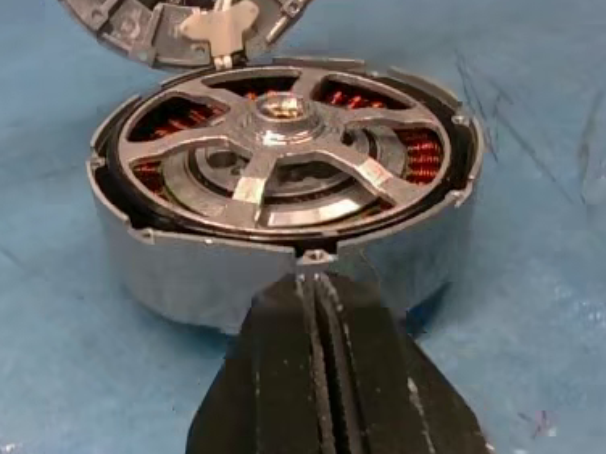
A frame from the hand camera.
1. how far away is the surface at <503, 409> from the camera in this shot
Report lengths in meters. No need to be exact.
Depth: 0.13 meters.
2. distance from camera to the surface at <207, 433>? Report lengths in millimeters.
Depth: 69 millimeters.
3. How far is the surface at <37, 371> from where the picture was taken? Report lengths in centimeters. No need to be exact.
Approximately 14 centimeters.
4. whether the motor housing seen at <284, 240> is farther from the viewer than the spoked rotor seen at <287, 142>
no
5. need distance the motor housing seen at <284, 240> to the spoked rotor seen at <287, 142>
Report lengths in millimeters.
About 31 millimeters.
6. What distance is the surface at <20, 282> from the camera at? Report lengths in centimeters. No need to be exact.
About 16 centimeters.
